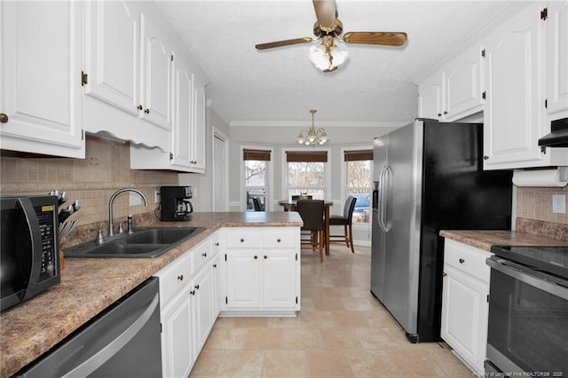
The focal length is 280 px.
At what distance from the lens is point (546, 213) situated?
1907 mm

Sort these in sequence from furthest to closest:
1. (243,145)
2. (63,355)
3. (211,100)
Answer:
(243,145)
(211,100)
(63,355)

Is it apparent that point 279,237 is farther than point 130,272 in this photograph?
Yes

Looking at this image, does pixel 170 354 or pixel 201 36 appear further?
pixel 201 36

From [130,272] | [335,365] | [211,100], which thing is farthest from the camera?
[211,100]

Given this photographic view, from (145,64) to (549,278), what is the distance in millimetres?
2354

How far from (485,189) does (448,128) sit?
542 mm

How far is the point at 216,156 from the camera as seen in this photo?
4.48 m

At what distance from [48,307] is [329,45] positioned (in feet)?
5.72

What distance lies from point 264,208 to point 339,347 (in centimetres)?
355

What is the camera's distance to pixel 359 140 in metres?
5.23

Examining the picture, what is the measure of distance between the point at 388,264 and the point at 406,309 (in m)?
0.43

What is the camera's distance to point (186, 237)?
1.73m

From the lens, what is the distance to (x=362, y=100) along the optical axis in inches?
150

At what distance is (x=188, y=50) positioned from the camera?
2.35m

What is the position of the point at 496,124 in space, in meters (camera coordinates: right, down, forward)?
(1.47, -0.45, 1.92)

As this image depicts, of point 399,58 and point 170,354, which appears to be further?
point 399,58

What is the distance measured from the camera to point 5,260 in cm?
72

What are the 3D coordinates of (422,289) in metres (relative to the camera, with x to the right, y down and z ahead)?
(1.06, 0.77, 2.12)

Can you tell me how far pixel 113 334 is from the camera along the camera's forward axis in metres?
0.89

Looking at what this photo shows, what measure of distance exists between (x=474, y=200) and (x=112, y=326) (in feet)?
7.70

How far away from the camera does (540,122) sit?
1.63m

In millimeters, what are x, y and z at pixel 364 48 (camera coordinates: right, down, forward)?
(672, -1178, 2322)
